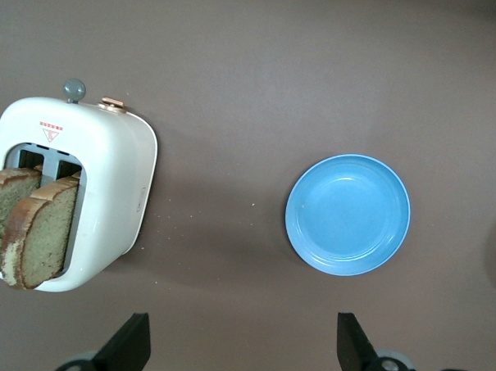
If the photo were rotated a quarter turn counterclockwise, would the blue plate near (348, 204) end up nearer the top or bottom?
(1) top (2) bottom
(1) top
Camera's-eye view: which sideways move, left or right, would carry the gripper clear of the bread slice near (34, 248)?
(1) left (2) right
(2) right
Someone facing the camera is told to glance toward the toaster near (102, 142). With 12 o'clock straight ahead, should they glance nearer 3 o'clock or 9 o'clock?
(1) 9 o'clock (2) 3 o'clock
(2) 3 o'clock
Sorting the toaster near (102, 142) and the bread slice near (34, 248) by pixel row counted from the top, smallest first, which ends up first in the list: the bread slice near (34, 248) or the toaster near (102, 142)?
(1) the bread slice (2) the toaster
(2) the toaster
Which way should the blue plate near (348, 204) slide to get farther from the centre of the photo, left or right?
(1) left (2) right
(2) right
